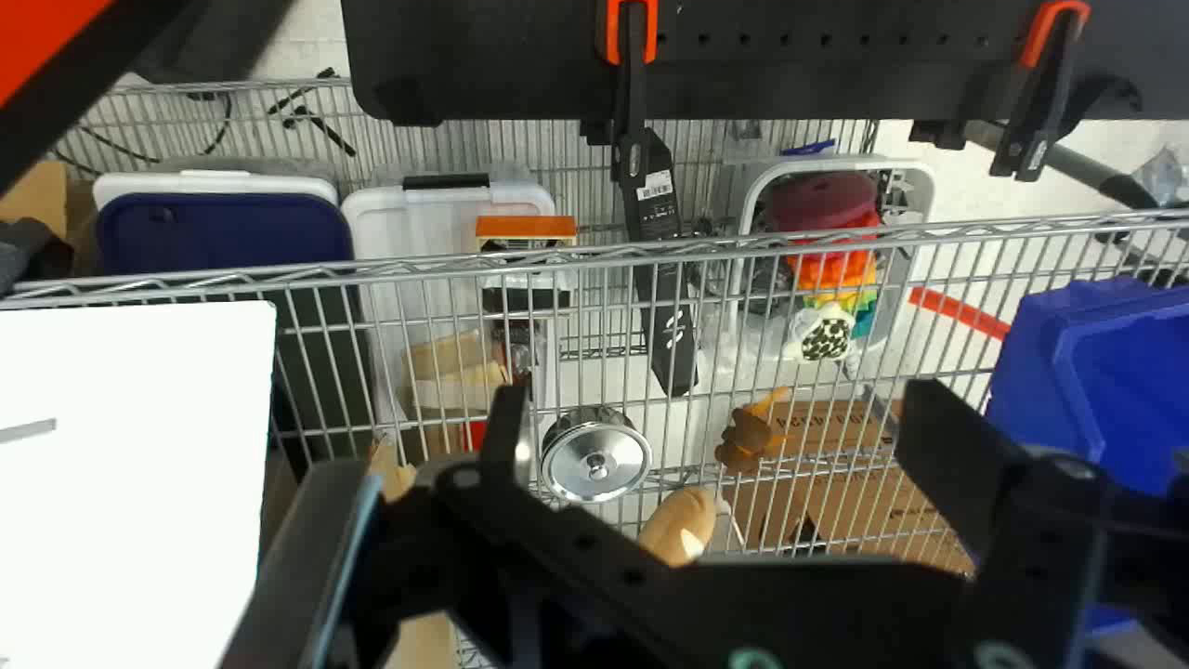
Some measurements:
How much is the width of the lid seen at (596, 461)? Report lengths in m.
approx. 0.099m
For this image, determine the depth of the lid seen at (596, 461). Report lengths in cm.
approx. 62.0cm
